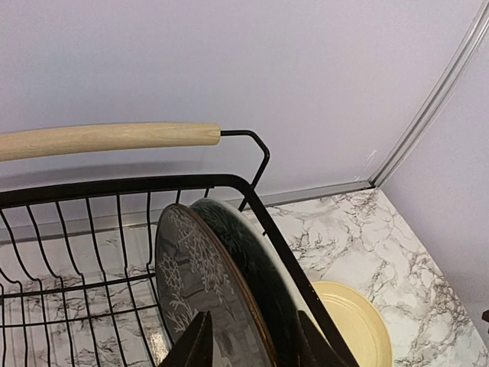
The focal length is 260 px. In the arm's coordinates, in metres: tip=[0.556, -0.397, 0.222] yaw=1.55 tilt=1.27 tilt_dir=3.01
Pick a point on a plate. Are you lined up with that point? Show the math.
Plate: pixel (361, 325)
Going straight down, the gripper lands at: (251, 323)
Offset right in the picture ≈ 0.241 m
Offset up in the picture ≈ 0.069 m
Picture right, in the arm's axes = (cos(yaw), sin(yaw)) = (cos(1.55), sin(1.55)) = (0.021, 1.000)
Picture up, in the arm's axes = (-sin(yaw), cos(yaw)) = (-1.000, 0.021)
Move = offset right · picture right + offset up · picture up = 0.241 · (0.021, 1.000) + 0.069 · (-1.000, 0.021) = (-0.064, 0.242) m
New position = tip + move = (0.556, -0.397) + (-0.064, 0.242) = (0.492, -0.155) m
Length of the move = √((-0.064)² + 0.242²) = 0.250 m
Lined up (within 0.02 m)? 0.250 ≥ 0.02, so no
